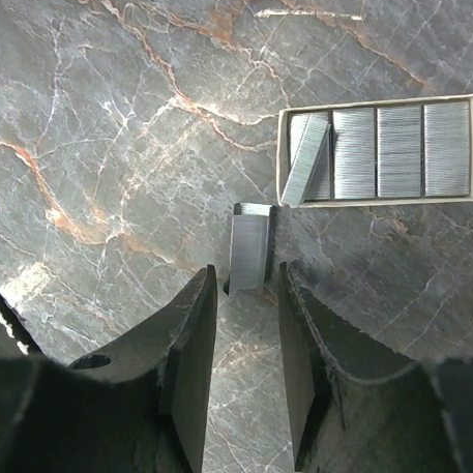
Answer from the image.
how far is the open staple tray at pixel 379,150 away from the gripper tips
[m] Roughly 0.058 m.
